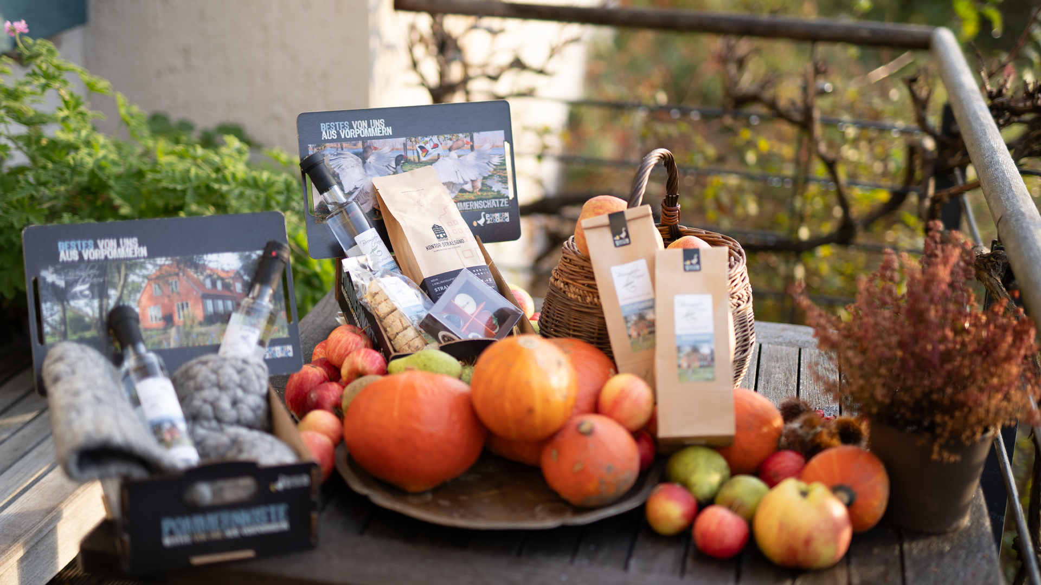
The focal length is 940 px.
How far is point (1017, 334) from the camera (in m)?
1.036
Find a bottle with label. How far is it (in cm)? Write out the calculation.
Location: (150, 386)
Edge pixels: (115, 309), (187, 465)
Size in the image = sqrt((187 - 115)^2 + (465 - 309)^2) = 172 px
Physical size: about 19.6 cm
Depth = focal length * physical size / size in the image = 940 * 19.6 / 172 = 107.1 cm
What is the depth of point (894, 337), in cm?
104.8
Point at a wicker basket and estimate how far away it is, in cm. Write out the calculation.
Location: (584, 296)
Edge pixels: (546, 292), (744, 262)
Size in the image = sqrt((744 - 546)^2 + (292 - 262)^2) = 200 px
Physical size: about 28.0 cm
Depth = focal length * physical size / size in the image = 940 * 28.0 / 200 = 131.6 cm
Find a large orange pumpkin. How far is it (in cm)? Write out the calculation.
Location: (413, 429)
Edge pixels: (344, 426), (486, 432)
Size in the image = sqrt((486 - 344)^2 + (432 - 426)^2) = 142 px
Physical size: about 16.5 cm
Depth = focal length * physical size / size in the image = 940 * 16.5 / 142 = 109.2 cm
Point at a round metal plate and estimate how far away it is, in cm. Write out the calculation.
Location: (493, 495)
Edge pixels: (349, 483), (642, 502)
Size in the image = sqrt((642 - 349)^2 + (502 - 483)^2) = 294 px
Physical size: about 34.6 cm
Depth = focal length * physical size / size in the image = 940 * 34.6 / 294 = 110.6 cm
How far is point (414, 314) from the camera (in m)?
1.393
